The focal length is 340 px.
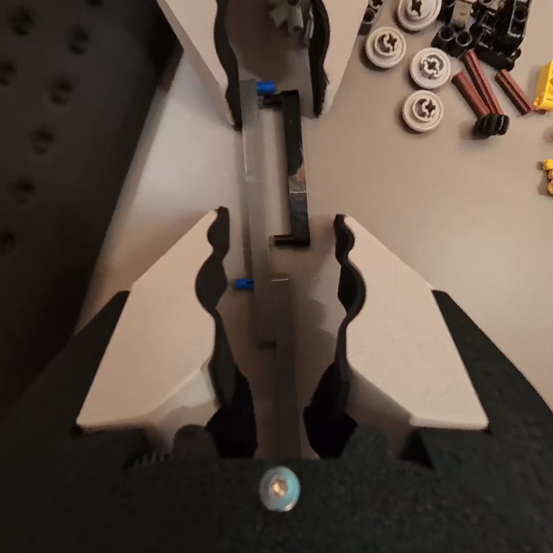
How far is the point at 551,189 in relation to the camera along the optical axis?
0.152 meters

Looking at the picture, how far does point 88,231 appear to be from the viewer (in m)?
0.147

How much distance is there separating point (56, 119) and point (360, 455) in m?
0.158

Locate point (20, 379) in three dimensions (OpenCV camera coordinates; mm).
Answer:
(-103, 40, 144)

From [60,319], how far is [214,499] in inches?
5.05

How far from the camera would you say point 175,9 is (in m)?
0.108

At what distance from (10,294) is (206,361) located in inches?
4.38

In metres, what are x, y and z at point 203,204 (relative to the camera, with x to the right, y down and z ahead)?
(-0.033, -0.034, 0.156)

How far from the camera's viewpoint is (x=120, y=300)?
3.58 inches

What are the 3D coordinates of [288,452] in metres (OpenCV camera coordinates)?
(0.006, 0.078, 0.160)

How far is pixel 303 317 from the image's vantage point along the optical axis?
15.8cm

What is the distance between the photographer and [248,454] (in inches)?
6.28

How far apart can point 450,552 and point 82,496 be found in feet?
0.173

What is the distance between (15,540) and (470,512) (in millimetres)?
63

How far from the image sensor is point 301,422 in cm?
16.0

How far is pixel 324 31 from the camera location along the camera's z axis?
117 mm

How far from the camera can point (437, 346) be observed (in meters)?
0.077
